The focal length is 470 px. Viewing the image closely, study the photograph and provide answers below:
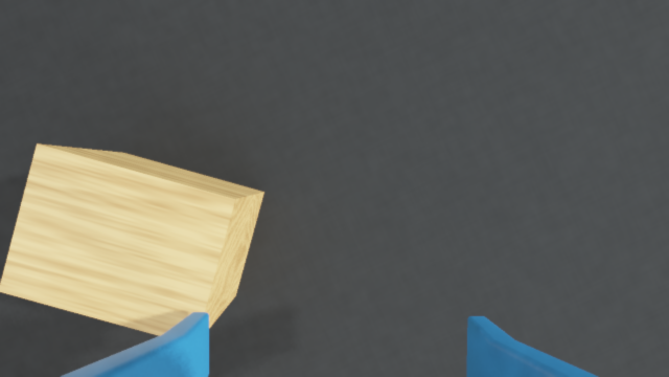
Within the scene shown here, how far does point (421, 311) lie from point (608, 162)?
0.113 m

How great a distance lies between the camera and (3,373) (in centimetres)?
22.4

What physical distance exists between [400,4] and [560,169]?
0.108m

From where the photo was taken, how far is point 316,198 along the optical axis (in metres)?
0.222

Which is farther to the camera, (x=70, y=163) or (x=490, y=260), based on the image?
(x=490, y=260)

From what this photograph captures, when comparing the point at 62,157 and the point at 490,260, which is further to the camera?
the point at 490,260

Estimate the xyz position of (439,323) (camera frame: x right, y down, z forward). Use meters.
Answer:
(0.050, 0.064, 0.224)

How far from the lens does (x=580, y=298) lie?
8.81 inches

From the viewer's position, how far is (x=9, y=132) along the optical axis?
221mm

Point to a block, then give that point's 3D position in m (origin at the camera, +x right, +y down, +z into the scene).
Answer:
(129, 238), at (-0.069, 0.017, 0.157)

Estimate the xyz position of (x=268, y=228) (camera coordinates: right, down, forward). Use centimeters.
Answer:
(-3.2, 1.9, 22.3)

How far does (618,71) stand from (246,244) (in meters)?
0.191

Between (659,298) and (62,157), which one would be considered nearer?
(62,157)

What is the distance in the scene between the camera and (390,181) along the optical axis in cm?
22.2

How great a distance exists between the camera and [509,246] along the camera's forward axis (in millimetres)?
223

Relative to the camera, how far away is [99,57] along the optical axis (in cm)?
22.0

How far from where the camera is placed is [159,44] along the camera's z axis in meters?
0.220

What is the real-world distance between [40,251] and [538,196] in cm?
20.7
